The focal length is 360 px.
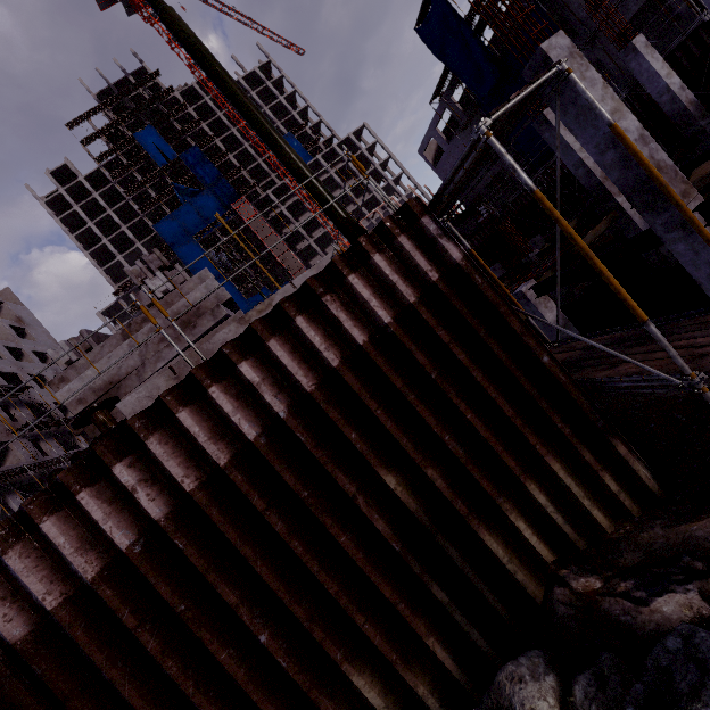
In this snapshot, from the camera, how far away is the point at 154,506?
4.64m

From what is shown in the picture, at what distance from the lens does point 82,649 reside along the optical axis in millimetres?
4364

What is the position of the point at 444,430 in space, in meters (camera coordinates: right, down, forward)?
(1.30, 1.10, 5.28)

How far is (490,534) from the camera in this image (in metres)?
5.24

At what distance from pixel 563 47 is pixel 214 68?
6.44 m

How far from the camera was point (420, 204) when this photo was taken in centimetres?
575

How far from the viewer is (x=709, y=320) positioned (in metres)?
5.08

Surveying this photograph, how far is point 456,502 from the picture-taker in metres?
5.18

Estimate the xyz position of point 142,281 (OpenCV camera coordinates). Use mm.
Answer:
(-4681, -1614, 8052)

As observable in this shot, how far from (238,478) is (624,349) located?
6370 millimetres

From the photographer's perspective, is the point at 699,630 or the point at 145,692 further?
the point at 145,692

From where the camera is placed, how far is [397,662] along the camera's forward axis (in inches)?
190

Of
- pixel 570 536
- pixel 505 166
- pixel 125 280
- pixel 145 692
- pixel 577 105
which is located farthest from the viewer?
pixel 125 280

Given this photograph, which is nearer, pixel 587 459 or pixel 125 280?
pixel 587 459

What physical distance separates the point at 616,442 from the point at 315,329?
4943 millimetres

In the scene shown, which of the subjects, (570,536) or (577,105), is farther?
(577,105)

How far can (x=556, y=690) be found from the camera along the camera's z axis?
154 inches

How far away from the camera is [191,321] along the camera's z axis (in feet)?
26.3

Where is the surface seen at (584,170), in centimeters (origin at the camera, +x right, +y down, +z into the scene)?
(800, -645, 1271)

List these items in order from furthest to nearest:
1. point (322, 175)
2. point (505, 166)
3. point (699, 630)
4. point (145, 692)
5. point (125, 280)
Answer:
point (322, 175) > point (125, 280) > point (505, 166) > point (145, 692) > point (699, 630)

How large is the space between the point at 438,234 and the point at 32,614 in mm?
7331

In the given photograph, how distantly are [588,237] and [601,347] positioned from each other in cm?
958

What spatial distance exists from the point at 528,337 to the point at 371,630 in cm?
472
